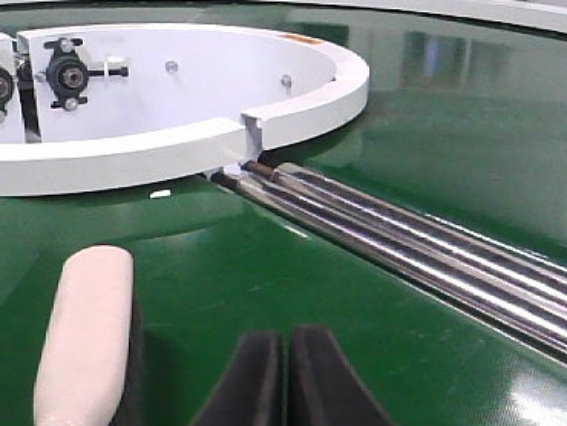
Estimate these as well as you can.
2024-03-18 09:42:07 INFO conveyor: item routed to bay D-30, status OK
<question>Could you estimate how far the spot at pixel column 25, row 132 is from the camera in mm?</question>
<answer>approximately 1099 mm</answer>
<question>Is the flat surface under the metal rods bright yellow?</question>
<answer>No, the surface is green.</answer>
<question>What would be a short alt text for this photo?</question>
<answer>Metal rods and white curved rail on green surface</answer>
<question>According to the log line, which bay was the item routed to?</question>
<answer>The item was routed to bay D-30.</answer>
<question>distance camera the point seen at column 80, row 371
(in mm)</question>
<answer>approximately 318 mm</answer>
<question>Say which is nearer to the lens: the spot at pixel column 149, row 100 or the spot at pixel column 521, row 425.</question>
<answer>the spot at pixel column 521, row 425</answer>
<question>Are the camera and the spot at pixel column 140, row 167 less than 390 mm apart?</question>
<answer>nope</answer>
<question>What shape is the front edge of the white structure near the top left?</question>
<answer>It is curved, like part of a ring.</answer>
